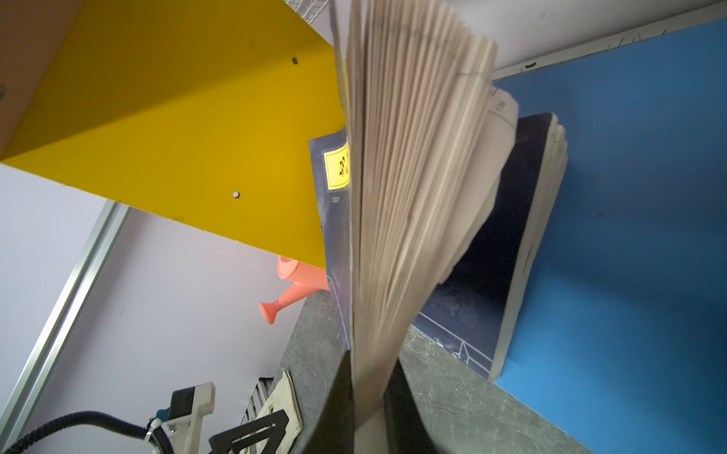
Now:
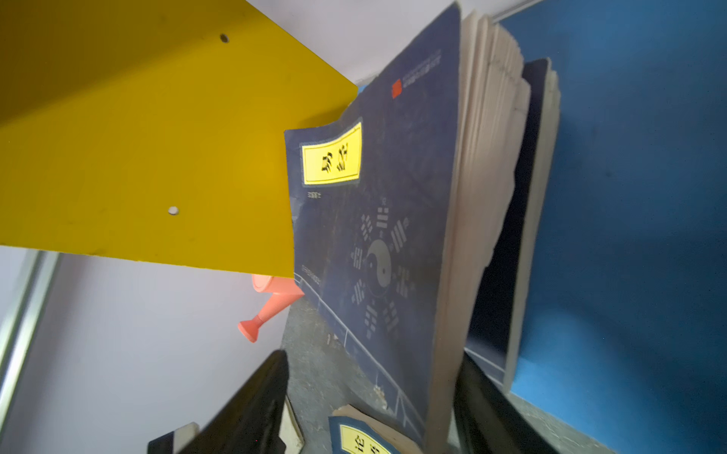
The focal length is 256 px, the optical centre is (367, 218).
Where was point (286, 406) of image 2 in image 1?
[291, 389]
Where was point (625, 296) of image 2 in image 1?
[599, 317]
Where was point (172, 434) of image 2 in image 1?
[193, 388]
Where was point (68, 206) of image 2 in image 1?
[165, 179]
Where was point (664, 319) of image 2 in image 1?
[627, 338]
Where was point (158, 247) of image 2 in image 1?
[220, 222]
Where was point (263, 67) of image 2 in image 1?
[321, 85]
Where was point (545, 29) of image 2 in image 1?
[566, 86]
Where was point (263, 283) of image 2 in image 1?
[287, 271]
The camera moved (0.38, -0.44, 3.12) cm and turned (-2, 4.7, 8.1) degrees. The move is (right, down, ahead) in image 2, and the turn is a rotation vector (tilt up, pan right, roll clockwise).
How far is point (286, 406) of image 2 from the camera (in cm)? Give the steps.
In image 1: (291, 389)
Lens distortion: small, but non-square pixels can throw off triangulation
Depth by eye ≈ 49.0 cm
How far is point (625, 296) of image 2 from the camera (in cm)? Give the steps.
In image 1: (599, 317)
Lens distortion: small
With the camera's turn undone = (599, 317) rotated by (2, -4.7, -8.1) degrees = (571, 271)
Disparity in x = 571 - 625 = -54 px
Pixels from centre = 571 - 367 = 204 px
Depth = (focal length × move right - pixels from centre × move ahead) / disparity = (256 × 0.38 - 204 × 3.12) / (-54) = (97.28 - 636.48) / (-54) = -539.2 / (-54) = 10.0 cm
